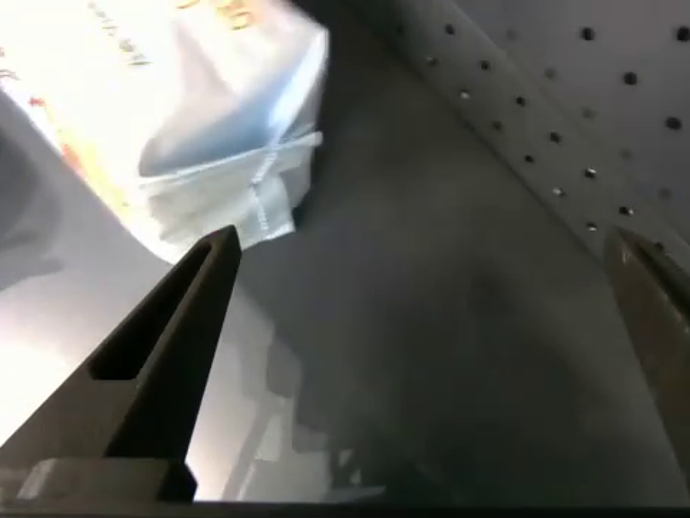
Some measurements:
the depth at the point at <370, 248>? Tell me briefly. The distance from the camera to the point at <370, 248> is 24.1 cm.
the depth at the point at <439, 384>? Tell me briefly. The distance from the camera to the point at <439, 384> is 22.8 cm.
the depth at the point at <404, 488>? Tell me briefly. The distance from the camera to the point at <404, 488> is 20.9 cm.
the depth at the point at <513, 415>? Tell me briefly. The distance from the camera to the point at <513, 415> is 23.1 cm.
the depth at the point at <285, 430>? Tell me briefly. The distance from the camera to the point at <285, 430> is 20.6 cm.
